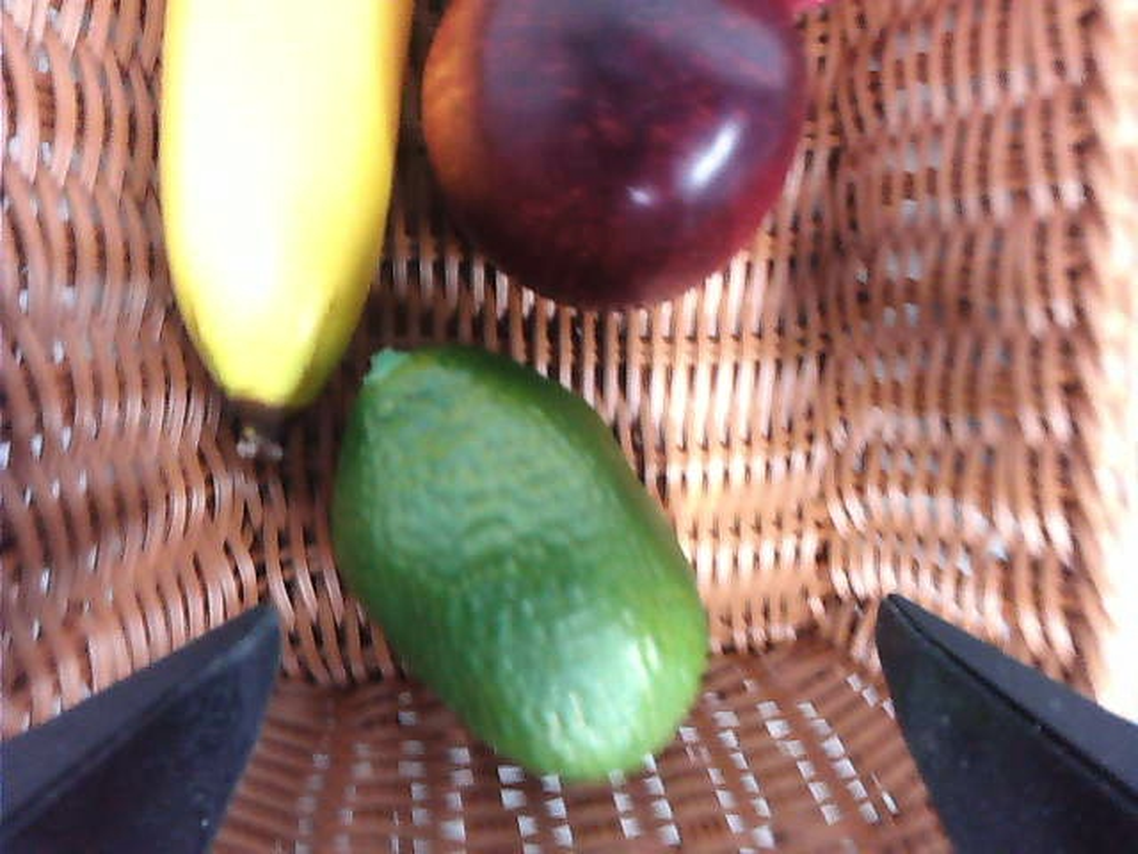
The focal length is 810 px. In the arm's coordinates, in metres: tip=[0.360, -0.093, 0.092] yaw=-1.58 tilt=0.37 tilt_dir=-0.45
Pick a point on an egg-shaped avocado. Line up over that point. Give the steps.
Egg-shaped avocado: at (516, 561)
Going straight down, the gripper lands at: (583, 613)
Offset right in the image ≈ -0.010 m
Offset up in the image ≈ 0.008 m
Image right, in the arm's axes = (cos(yaw), sin(yaw)) = (cos(-1.58), sin(-1.58)) = (-0.009, -1.000)
Image up, in the arm's axes = (-sin(yaw), cos(yaw)) = (1.000, -0.009)
Move = offset right * image right + offset up * image up = -0.010 * (-0.009, -1.000) + 0.008 * (1.000, -0.009) = (0.008, 0.010) m
Target = tip + move = (0.360, -0.093) + (0.008, 0.010) = (0.368, -0.083) m
Length of the move = sqrt(0.008^2 + 0.010^2) = 0.013 m
Lined up already (within 0.02 m)? 0.013 < 0.02, so yes
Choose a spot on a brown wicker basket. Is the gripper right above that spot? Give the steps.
Brown wicker basket: at (925, 356)
Going straight down, the gripper lands at: (583, 613)
Offset right in the image ≈ 0.077 m
Offset up in the image ≈ 0.043 m
Image right, in the arm's axes = (cos(yaw), sin(yaw)) = (cos(-1.58), sin(-1.58)) = (-0.009, -1.000)
Image up, in the arm's axes = (-sin(yaw), cos(yaw)) = (1.000, -0.009)
Move = offset right * image right + offset up * image up = 0.077 * (-0.009, -1.000) + 0.043 * (1.000, -0.009) = (0.042, -0.077) m
Target = tip + move = (0.360, -0.093) + (0.042, -0.077) = (0.402, -0.170) m
Length of the move = sqrt(0.042^2 + (-0.077)^2) = 0.088 m
Lined up (within 0.02 m)? 0.088 >= 0.02, so no
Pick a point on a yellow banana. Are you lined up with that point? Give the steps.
Yellow banana: at (278, 178)
Going straight down, the gripper lands at: (583, 613)
Offset right in the image ≈ -0.049 m
Offset up in the image ≈ 0.071 m
Image right, in the arm's axes = (cos(yaw), sin(yaw)) = (cos(-1.58), sin(-1.58)) = (-0.009, -1.000)
Image up, in the arm's axes = (-sin(yaw), cos(yaw)) = (1.000, -0.009)
Move = offset right * image right + offset up * image up = -0.049 * (-0.009, -1.000) + 0.071 * (1.000, -0.009) = (0.071, 0.048) m
Target = tip + move = (0.360, -0.093) + (0.071, 0.048) = (0.431, -0.045) m
Length of the move = sqrt(0.071^2 + 0.048^2) = 0.086 m
Lined up (within 0.02 m)? 0.086 >= 0.02, so no
